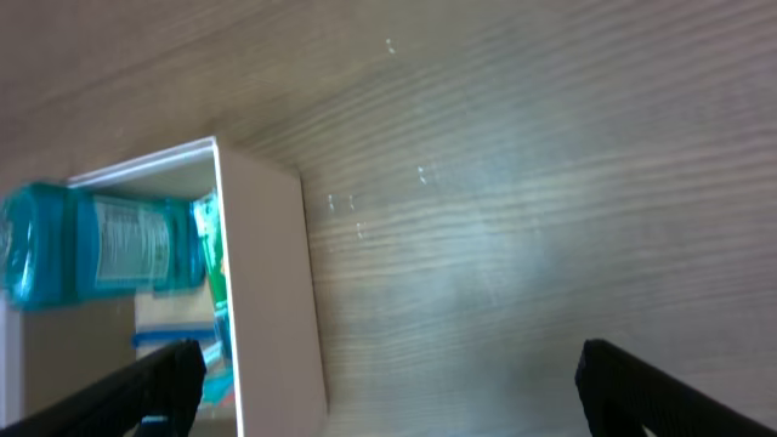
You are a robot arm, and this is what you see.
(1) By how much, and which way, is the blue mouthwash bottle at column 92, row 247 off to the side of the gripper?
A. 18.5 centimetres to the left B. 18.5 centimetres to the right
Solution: A
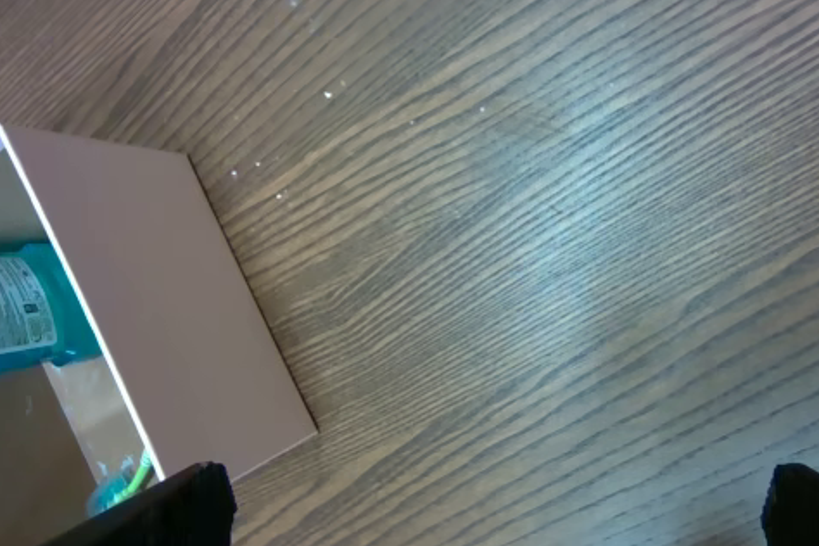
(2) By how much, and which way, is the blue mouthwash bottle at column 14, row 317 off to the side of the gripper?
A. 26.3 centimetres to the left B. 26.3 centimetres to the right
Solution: A
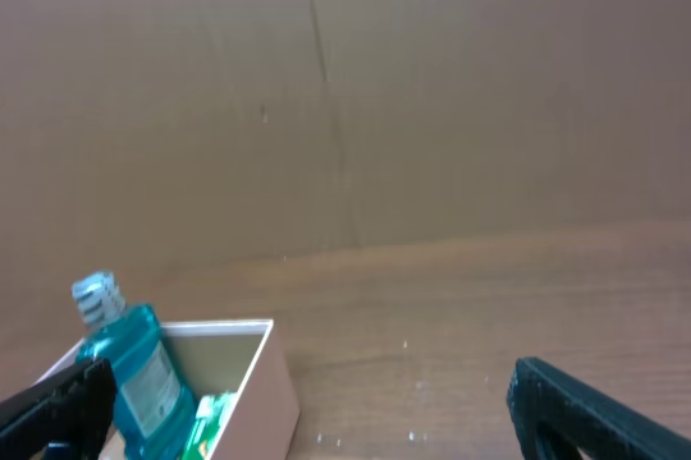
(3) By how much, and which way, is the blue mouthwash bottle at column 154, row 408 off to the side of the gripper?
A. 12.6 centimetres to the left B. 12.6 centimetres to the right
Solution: A
